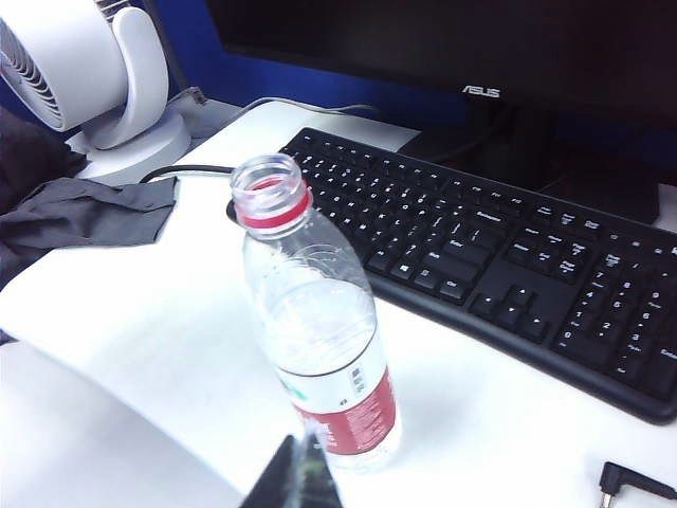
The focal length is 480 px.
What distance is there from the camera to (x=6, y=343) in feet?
1.633

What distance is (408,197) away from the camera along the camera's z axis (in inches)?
18.59

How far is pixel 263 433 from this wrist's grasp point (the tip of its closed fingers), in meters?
0.286

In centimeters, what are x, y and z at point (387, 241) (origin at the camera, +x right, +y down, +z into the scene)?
(4.0, -1.0, 44.3)

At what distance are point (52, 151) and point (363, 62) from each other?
0.452 m

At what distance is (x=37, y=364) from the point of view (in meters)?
0.472

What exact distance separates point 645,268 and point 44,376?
533 mm

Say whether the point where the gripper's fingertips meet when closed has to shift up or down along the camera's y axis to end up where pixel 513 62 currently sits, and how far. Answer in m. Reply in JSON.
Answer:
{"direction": "up", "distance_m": 0.173}

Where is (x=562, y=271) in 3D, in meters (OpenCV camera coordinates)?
(0.171, 0.015, 0.380)

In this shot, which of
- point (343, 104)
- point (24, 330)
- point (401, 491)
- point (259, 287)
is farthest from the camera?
point (343, 104)

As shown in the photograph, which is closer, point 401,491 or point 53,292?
point 401,491

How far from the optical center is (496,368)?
363 millimetres

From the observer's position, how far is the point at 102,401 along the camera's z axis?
42.7 centimetres

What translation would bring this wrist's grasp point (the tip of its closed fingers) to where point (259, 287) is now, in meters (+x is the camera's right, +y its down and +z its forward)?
(-0.030, -0.021, 0.123)

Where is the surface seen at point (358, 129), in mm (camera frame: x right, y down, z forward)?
(18, -163, 638)

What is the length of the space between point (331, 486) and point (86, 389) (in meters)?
0.437

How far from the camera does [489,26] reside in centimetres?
33.8

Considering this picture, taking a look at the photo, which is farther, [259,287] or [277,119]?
[277,119]

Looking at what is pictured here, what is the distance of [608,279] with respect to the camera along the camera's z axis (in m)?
0.366

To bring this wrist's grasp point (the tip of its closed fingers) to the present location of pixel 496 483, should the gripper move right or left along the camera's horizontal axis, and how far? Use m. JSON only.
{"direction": "right", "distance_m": 0.106}

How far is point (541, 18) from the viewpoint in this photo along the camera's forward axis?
31.4 centimetres

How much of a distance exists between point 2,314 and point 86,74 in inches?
11.73

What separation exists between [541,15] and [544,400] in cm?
25.9

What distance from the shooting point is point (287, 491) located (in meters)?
0.079

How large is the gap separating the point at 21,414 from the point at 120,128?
0.410 metres

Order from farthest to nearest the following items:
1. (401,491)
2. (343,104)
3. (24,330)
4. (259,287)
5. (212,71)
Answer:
1. (212,71)
2. (343,104)
3. (24,330)
4. (401,491)
5. (259,287)
